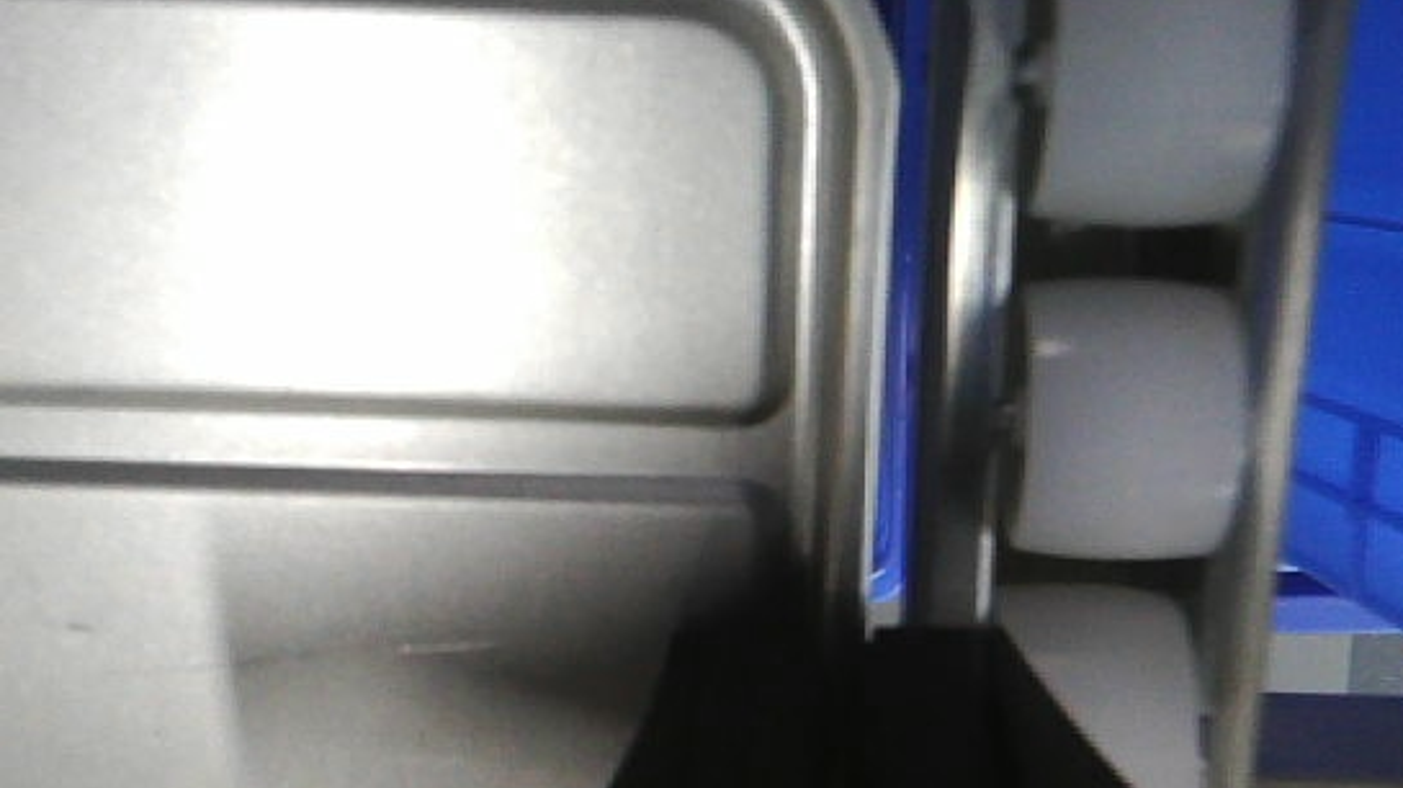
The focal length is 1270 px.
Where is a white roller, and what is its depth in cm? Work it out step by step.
Position in the image: (1170, 63)
Edges: (1046, 62), (1288, 81)
Apparent span = √((1288 − 1046)² + (81 − 62)²) = 243 px
Physical span ≈ 2.4 cm
Depth = focal length × physical span / apparent span = 1270 × 2.4 / 243 = 12.5 cm
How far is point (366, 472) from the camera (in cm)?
11.5
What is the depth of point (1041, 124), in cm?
13.1
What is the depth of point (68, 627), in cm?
12.1
